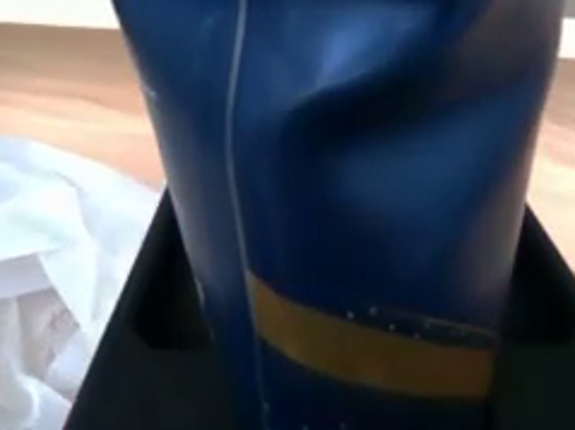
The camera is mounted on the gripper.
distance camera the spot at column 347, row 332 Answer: Looks like 62mm.
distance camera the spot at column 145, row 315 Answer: Looks like 86mm.
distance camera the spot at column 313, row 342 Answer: Looks like 62mm.
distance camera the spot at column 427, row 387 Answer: Looks like 66mm.
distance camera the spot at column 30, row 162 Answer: Looks like 356mm.
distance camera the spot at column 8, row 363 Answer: Looks like 379mm.
